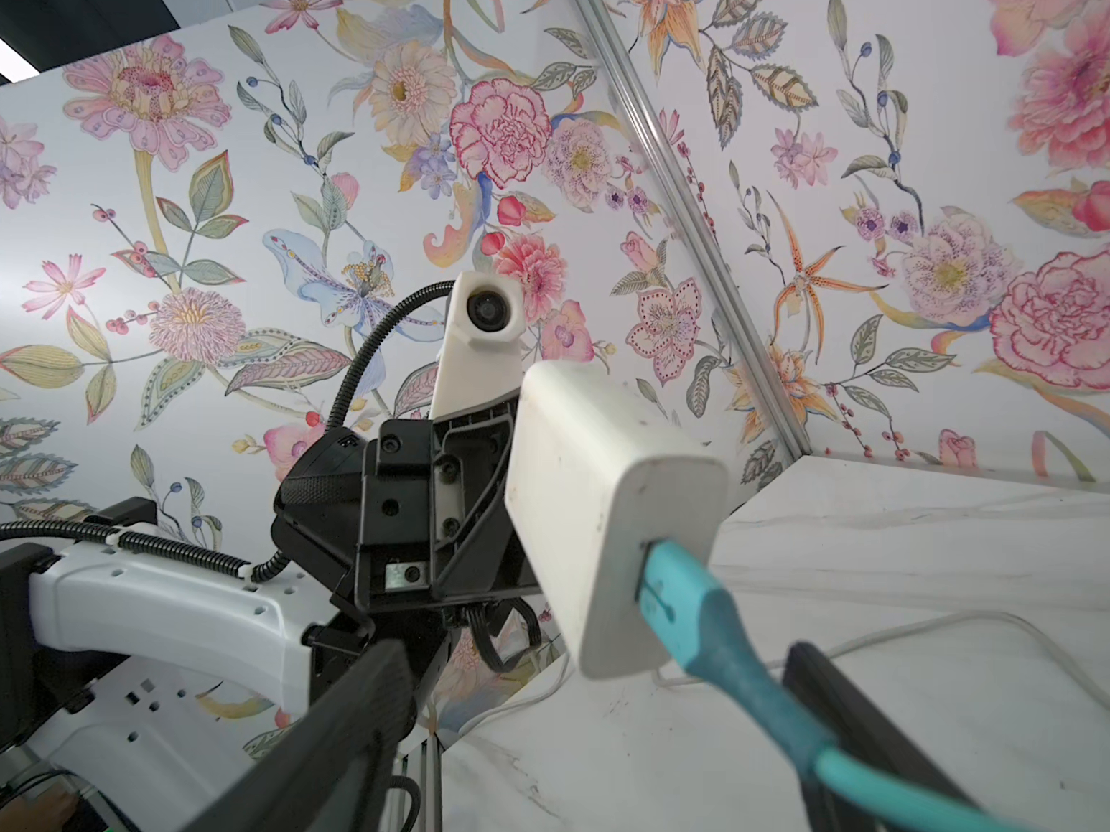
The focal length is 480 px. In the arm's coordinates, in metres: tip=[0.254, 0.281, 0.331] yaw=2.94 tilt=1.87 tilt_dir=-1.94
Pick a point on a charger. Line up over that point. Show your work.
Charger: pixel (616, 512)
Spot straight below the gripper: (598, 677)
Offset right in the picture ≈ 0.019 m
Offset up in the picture ≈ -0.008 m (measured parallel to the ground, though from here the point appears above the landing spot)
Picture right, in the arm's axes = (cos(yaw), sin(yaw)) = (cos(2.94), sin(2.94)) = (-0.980, 0.200)
Picture up, in the arm's axes = (-sin(yaw), cos(yaw)) = (-0.200, -0.980)
Move = offset right * picture right + offset up * picture up = 0.019 * (-0.980, 0.200) + (-0.008) * (-0.200, -0.980) = (-0.017, 0.012) m
New position = tip + move = (0.254, 0.281) + (-0.017, 0.012) = (0.237, 0.293) m
Length of the move = sqrt((-0.017)^2 + 0.012^2) = 0.021 m
Lined up already (within 0.02 m)? 0.021 >= 0.02, so no
